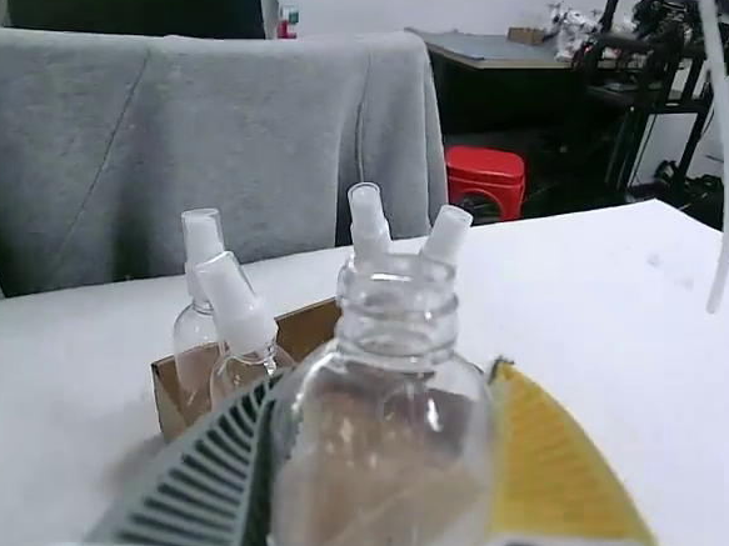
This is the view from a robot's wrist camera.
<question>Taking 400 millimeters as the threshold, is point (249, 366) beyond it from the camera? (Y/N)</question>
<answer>N</answer>
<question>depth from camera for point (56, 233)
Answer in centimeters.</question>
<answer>48.1 centimeters or so.</answer>
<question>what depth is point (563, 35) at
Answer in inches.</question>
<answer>That's 78.8 inches.</answer>
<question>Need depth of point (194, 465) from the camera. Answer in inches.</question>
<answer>The depth is 3.6 inches.</answer>
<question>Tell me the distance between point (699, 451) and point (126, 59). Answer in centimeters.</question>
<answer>About 48.2 centimeters apart.</answer>
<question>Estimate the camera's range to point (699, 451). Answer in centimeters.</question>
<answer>It's about 36.4 centimeters away.</answer>
